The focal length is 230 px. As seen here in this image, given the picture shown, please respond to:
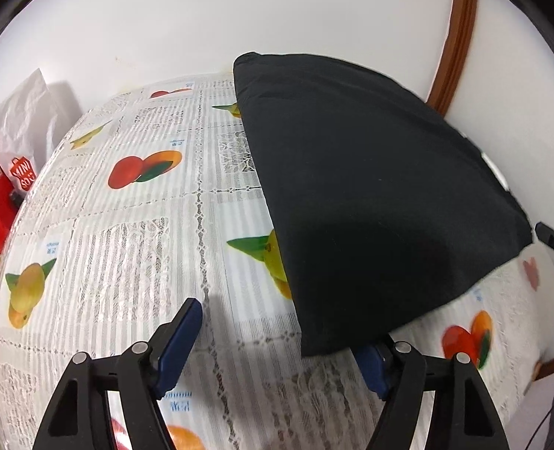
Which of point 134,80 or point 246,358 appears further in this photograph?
point 134,80

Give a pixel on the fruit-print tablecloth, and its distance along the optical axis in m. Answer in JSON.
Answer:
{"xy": [134, 251], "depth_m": 0.133}

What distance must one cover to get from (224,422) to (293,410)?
3.6 cm

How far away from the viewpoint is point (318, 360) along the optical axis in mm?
105

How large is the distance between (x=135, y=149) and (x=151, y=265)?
0.511 feet

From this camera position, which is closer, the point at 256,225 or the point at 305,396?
the point at 305,396

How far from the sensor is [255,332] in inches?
4.37

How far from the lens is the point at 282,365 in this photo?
0.102 metres

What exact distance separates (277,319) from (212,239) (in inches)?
2.61

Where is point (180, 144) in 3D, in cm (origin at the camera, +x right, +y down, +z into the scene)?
(-10.0, -8.5, 21.4)

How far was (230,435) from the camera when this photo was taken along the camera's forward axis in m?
0.074

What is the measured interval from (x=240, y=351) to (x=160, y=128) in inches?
10.27

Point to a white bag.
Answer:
(26, 124)

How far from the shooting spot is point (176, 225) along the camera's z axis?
14.9 cm

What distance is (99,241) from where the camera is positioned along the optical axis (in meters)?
0.135

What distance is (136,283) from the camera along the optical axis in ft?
0.392

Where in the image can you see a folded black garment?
(367,207)

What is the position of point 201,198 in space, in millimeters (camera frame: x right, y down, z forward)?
(-57, -21, 167)

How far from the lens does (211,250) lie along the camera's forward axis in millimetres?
140

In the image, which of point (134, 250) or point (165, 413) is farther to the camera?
point (134, 250)
